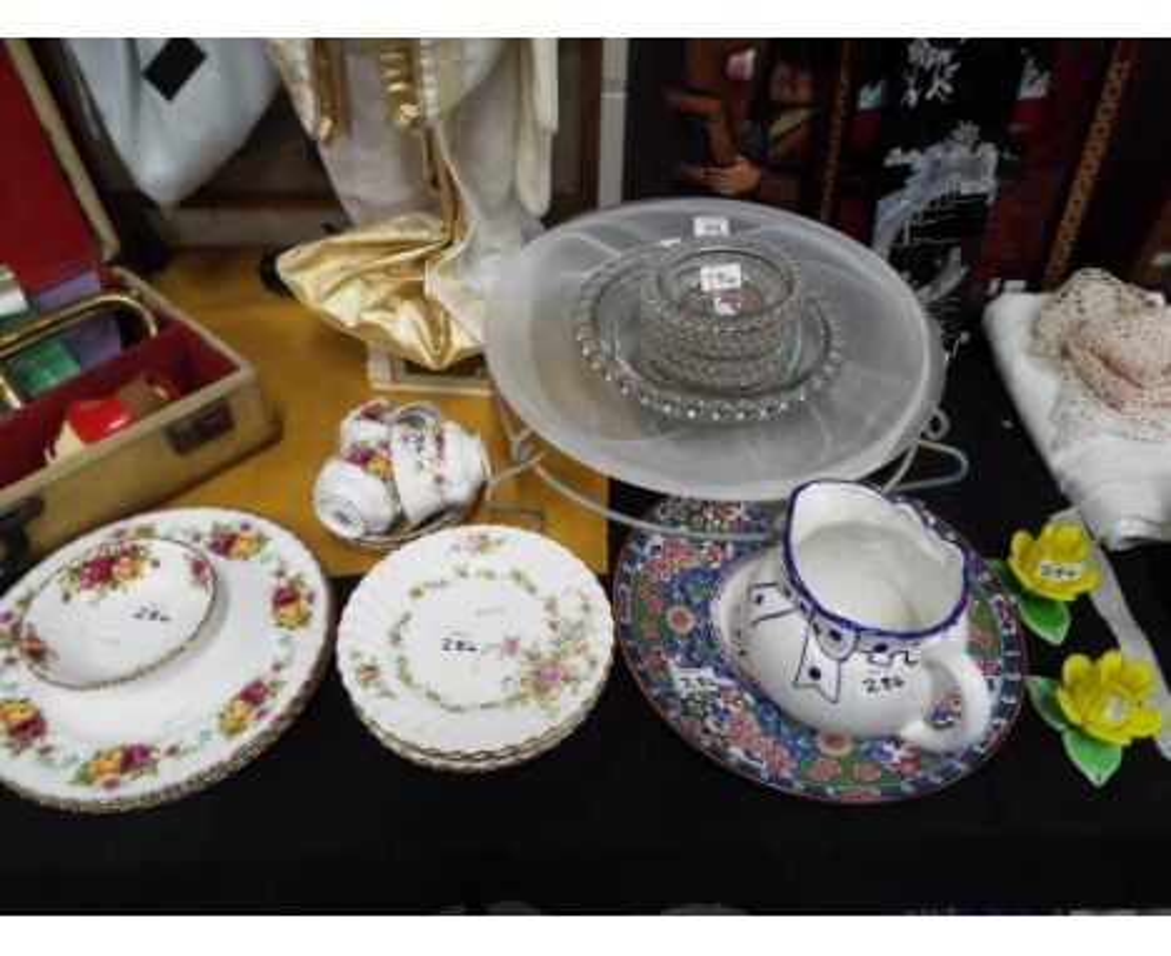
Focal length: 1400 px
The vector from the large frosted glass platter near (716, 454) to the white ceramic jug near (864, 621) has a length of 16.6 centimeters.
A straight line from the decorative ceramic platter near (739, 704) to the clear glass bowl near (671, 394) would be 24.1 centimeters long.
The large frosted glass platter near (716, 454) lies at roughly 102.2 centimeters from the camera.
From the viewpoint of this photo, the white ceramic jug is 103.4 centimeters away.
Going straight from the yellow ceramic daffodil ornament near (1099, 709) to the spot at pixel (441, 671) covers 50.2 centimeters.
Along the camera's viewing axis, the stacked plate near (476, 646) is 110.0 centimeters out.
